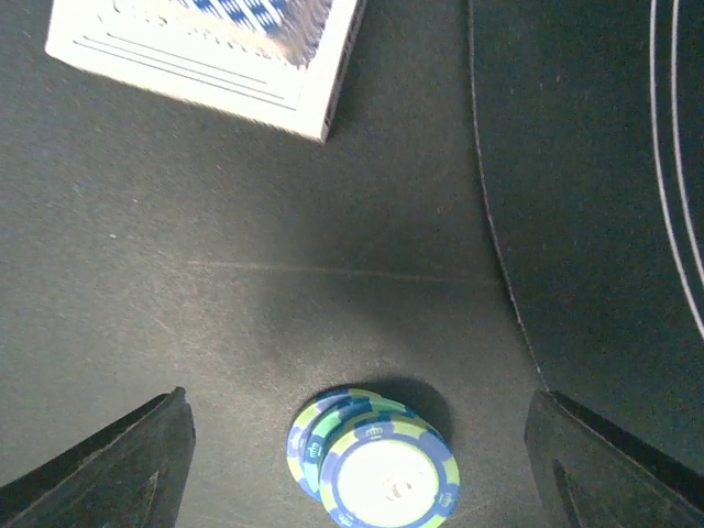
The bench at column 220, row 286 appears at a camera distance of twelve centimetres.
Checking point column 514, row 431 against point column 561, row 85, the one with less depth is point column 561, row 85.
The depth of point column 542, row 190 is twelve centimetres.
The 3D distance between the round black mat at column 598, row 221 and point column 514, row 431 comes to seven centimetres.
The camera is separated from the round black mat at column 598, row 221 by twelve centimetres.
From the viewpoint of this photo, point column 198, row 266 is twelve centimetres away.
